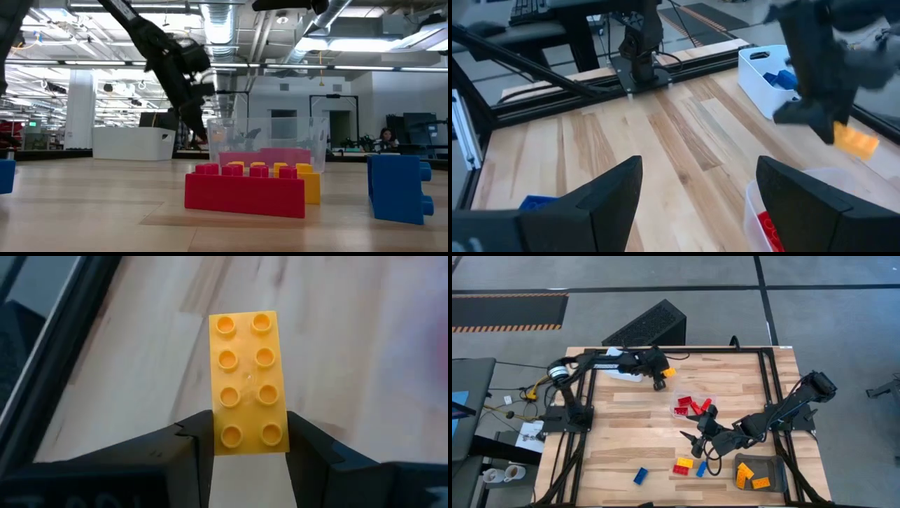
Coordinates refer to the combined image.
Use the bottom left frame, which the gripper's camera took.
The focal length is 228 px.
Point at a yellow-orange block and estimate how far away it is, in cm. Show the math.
Position in the image: (244, 379)
Edge pixels: (243, 313), (252, 453)
Size in pixels = √((252 - 243)² + (453 - 313)²) = 140 px
True size ≈ 6.1 cm
Distance = focal length · true size / size in pixels = 228 · 6.1 / 140 = 9.9 cm
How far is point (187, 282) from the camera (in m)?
0.196
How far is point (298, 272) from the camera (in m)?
0.187
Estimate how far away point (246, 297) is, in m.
0.187
